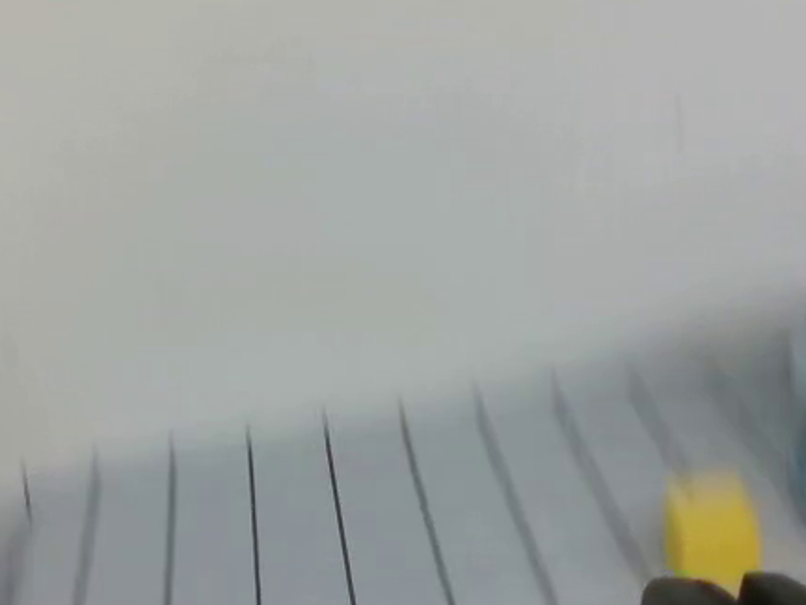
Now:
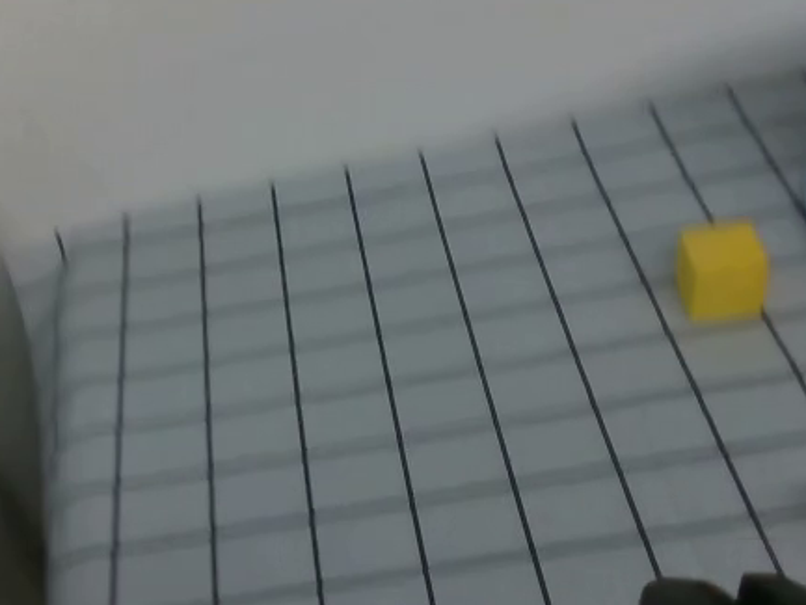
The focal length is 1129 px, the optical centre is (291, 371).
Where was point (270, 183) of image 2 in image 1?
[246, 427]
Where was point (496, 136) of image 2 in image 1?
[475, 383]
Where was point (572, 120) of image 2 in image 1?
[552, 370]
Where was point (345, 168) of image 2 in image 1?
[322, 408]
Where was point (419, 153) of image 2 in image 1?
[399, 397]
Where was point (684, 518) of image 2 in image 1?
out of view
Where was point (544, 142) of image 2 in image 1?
[522, 396]
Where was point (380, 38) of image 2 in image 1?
[361, 282]
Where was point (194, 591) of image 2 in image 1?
out of view
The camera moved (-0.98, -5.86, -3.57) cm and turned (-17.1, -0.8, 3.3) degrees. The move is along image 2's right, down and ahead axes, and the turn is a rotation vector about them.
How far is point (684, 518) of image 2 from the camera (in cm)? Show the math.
Same point in image 1: out of view, so can't triangulate
Depth by eye: about 51.8 cm
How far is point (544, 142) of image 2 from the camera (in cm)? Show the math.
Same point in image 1: (522, 396)
Lens distortion: small
With the camera's turn undone = (522, 396) rotated by (17.1, 0.8, -3.3) degrees = (539, 36)
Shift in y = 36 - 142 = -106 px
Pixels from centre = 36 - 371 = -335 px
Depth = (focal length * move down - pixels from centre * move ahead) / shift = (1129 * (-5.86) - (-335) * (-3.57)) / (-106) = (-6615.94 - 1195.95) / (-106) = -7811.89 / (-106) = 73.7 cm
